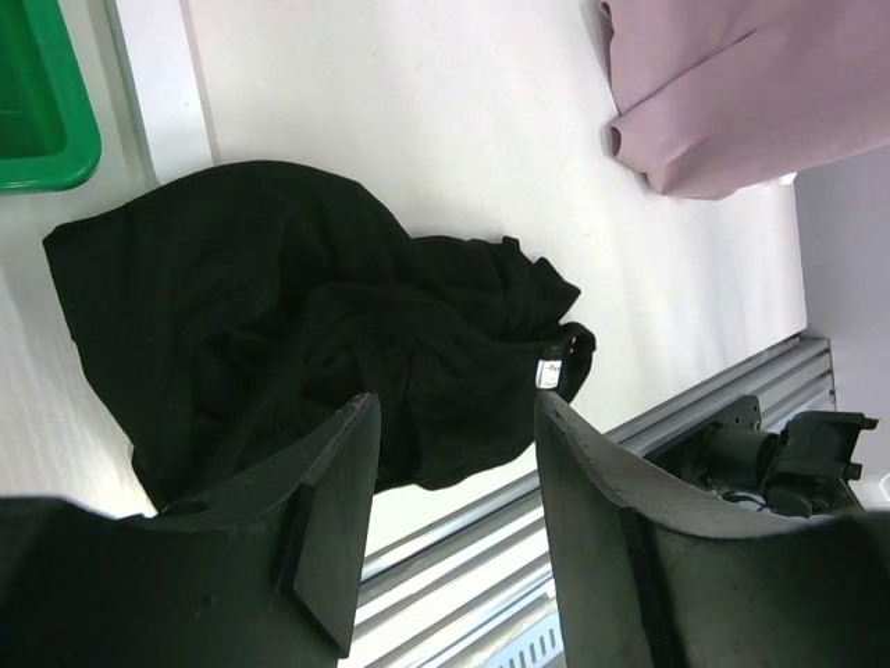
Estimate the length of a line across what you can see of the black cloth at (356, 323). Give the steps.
Actual size ≈ 29.3 cm
Edge pixels: (76, 342), (564, 310)
Apparent size = sqrt((564 - 76)^2 + (342 - 310)^2) = 489 px
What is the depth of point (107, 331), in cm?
22.9
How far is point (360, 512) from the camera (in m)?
0.120
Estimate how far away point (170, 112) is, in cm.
26.3
